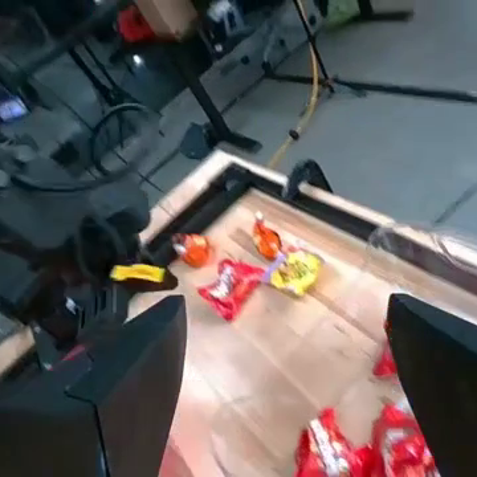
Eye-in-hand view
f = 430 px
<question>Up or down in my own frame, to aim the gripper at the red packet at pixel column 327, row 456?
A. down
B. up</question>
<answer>A.</answer>
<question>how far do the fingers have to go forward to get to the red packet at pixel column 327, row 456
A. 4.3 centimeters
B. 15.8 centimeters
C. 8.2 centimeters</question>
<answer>B.</answer>
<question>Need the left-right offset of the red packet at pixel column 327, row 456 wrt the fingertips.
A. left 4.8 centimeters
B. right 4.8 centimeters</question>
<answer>B.</answer>
